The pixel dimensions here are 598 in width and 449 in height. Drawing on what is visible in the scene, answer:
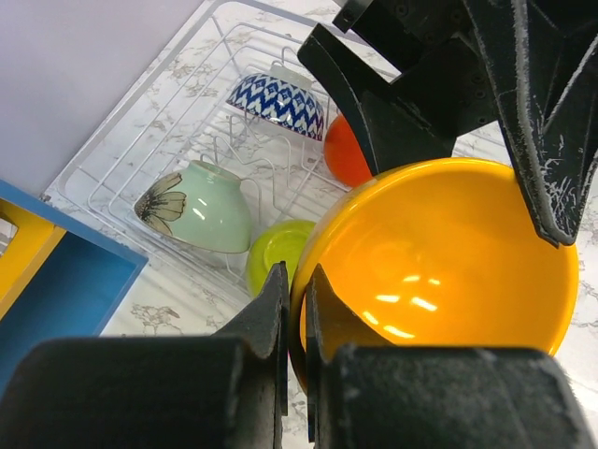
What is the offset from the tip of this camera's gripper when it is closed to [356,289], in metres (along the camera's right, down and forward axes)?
(0.026, 0.012, 0.025)

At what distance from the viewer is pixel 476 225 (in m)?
0.16

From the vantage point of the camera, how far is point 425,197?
15.4 cm

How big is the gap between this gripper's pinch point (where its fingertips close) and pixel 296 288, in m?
0.03

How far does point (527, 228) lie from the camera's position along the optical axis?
0.14 m

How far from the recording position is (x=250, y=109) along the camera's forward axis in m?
0.37

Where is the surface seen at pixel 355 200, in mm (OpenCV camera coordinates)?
(16, -8, 114)

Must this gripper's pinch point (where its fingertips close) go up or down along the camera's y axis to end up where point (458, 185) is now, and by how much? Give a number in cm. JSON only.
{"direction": "up", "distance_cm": 3.4}

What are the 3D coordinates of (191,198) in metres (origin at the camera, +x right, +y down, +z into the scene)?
(-0.101, -0.024, 0.325)

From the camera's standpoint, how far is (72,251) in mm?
452

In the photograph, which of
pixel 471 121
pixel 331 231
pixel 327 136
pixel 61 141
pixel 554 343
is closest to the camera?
pixel 331 231

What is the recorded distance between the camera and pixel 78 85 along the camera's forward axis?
49.0 cm

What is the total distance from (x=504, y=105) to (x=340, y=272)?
0.09 m

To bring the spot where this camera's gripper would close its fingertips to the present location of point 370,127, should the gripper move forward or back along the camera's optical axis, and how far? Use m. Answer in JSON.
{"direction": "forward", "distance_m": 0.033}

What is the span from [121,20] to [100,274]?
350 mm

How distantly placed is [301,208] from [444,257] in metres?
0.29

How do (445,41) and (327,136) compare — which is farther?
(327,136)

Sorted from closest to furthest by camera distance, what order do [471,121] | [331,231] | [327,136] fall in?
[331,231] → [471,121] → [327,136]

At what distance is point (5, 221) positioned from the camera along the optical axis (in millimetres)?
312

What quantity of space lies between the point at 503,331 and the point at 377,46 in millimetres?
153

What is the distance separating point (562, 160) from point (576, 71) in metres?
0.03

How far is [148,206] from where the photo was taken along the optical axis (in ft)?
1.08

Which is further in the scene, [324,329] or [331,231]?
[331,231]

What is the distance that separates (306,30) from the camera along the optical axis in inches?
21.97

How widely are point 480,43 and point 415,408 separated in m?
0.13

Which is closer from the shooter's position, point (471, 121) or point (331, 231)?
point (331, 231)

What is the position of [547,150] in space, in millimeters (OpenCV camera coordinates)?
(78, -24, 117)
